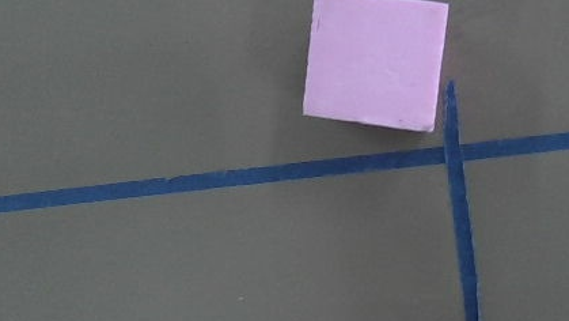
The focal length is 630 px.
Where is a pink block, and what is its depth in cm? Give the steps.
Location: (375, 55)
Opposite edges: (309, 52), (440, 67)
Size in the image = √((440 − 309)² + (67 − 52)²) = 132 px
True size ≈ 6.1 cm
Distance from the camera = focal length × true size / size in the image = 630 × 6.1 / 132 = 29.1 cm
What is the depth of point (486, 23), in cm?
34.5
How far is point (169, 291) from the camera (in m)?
0.375
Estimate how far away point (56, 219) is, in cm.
37.8
